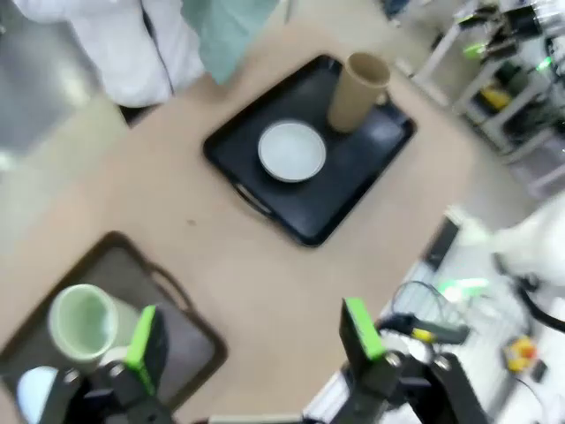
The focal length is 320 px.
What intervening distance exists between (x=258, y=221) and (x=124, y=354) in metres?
0.461

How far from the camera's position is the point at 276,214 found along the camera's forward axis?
22.16 inches

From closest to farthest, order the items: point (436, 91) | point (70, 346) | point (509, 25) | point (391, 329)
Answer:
1. point (70, 346)
2. point (509, 25)
3. point (391, 329)
4. point (436, 91)

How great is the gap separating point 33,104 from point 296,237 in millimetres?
2044

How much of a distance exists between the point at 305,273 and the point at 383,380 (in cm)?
45.6

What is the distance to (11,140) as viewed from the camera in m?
1.436

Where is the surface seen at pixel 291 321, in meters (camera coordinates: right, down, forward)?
(0.018, 0.171, 0.511)

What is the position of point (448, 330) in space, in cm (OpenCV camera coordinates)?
(38.7, 26.3, 64.2)

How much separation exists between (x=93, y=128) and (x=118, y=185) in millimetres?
1309

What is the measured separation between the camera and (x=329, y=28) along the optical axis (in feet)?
6.707

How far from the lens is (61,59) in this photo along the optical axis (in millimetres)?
1673

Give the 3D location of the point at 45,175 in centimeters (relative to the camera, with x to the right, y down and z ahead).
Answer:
(-127.4, -22.5, 140.4)

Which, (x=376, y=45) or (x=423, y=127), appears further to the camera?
(x=376, y=45)

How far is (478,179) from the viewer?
5.958ft

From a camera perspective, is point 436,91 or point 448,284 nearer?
point 448,284

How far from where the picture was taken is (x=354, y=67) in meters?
0.540

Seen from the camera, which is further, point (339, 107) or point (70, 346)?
point (339, 107)

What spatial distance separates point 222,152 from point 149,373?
52.3cm

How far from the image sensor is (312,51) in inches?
28.24

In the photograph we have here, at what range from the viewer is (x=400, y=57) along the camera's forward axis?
2.057 m

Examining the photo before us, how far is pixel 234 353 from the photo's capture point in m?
0.480

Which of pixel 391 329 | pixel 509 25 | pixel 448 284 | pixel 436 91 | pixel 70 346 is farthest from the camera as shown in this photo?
pixel 436 91

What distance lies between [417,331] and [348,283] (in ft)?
0.817
